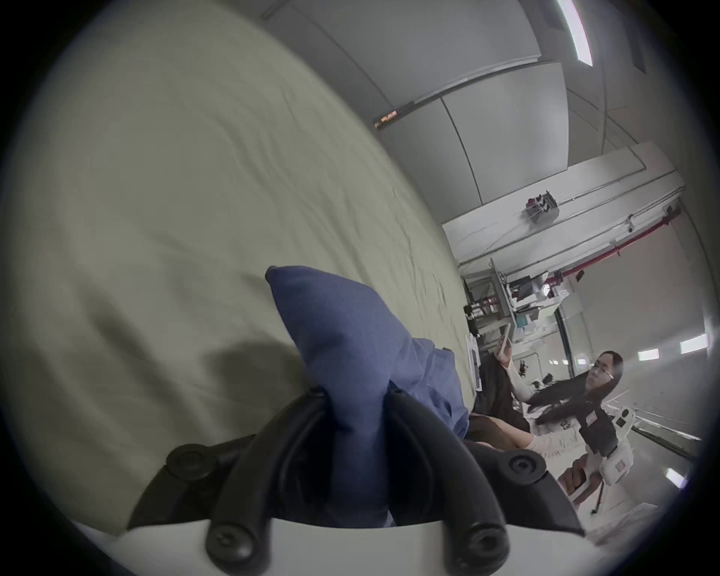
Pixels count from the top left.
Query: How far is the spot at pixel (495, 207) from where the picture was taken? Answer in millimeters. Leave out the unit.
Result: 2283
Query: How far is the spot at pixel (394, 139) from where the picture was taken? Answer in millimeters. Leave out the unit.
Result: 1183
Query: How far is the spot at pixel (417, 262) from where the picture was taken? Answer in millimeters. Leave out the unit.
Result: 395
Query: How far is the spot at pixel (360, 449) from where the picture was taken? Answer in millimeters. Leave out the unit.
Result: 68
